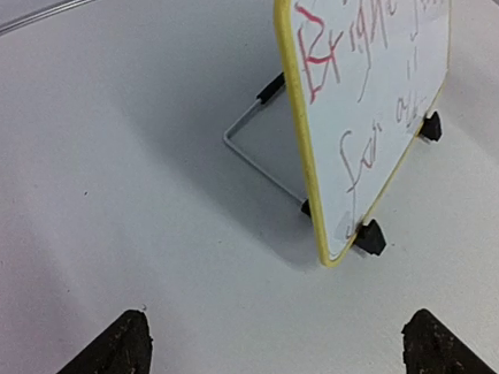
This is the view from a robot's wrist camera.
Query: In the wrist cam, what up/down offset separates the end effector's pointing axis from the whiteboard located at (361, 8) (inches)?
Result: Estimate: 2.4 inches up.
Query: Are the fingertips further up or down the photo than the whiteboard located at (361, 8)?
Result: In the photo, the fingertips appear further down.
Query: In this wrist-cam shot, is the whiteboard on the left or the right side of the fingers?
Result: It's right for the whiteboard.
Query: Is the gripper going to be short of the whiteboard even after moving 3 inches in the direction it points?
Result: yes
